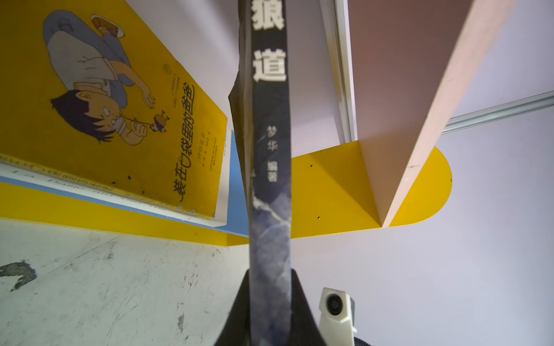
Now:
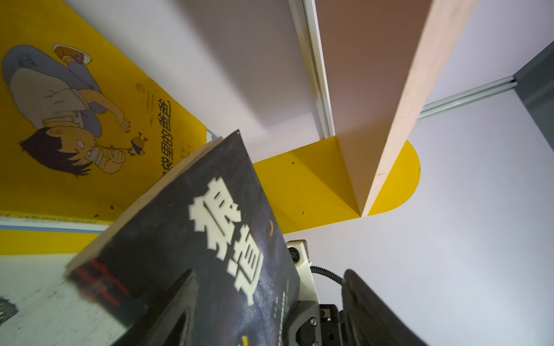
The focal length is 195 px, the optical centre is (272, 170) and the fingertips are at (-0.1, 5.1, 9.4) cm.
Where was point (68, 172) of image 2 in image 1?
[92, 136]
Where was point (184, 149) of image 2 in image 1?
[204, 134]
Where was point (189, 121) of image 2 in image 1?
[211, 108]
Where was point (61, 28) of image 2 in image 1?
[100, 1]
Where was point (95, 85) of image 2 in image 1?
[125, 59]
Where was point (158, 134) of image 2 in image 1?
[180, 116]
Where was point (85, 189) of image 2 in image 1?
[106, 155]
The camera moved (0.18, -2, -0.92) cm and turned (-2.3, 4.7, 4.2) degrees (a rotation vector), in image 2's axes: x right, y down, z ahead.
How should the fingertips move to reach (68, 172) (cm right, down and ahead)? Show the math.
Same point in image 1: (92, 136)
Lens distortion: small
Without the rotation = (92, 136) rotated by (2.3, -4.7, -4.2) degrees = (56, 140)
Shift in y = 140 - 172 = -32 px
Pixels from centre = 140 - 170 = -30 px
Depth = (focal length · move down - pixels from centre · move ahead) / shift = (195 · (-2) - (-30) · (-0.92)) / (-32) = (-390 - 27.6) / (-32) = -417.6 / (-32) = 13.1 cm
Right of the camera = (x - centre x) · depth / focal length = (68 - 272) · 13.1 / 195 = -13.7 cm
Down from the camera = (y - centre y) · depth / focal length = (172 - 170) · 13.1 / 195 = 0.1 cm
Offset = (right, down, depth) - fingertips = (-13.7, 0.1, 13.1) - (-0.1, 5.1, 9.4) = (-13.6, -5.0, 3.7) cm
Between the fingers? no
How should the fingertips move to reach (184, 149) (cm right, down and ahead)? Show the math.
Same point in image 1: (204, 134)
Lens distortion: small, but non-square pixels can throw off triangulation
Depth ≈ 24.6 cm
Right of the camera ≈ -11.0 cm
Down from the camera ≈ -2.5 cm
Offset = (right, down, depth) - fingertips = (-11.0, -2.5, 24.6) - (-0.1, 5.1, 9.4) = (-10.9, -7.6, 15.2) cm
Between the fingers? no
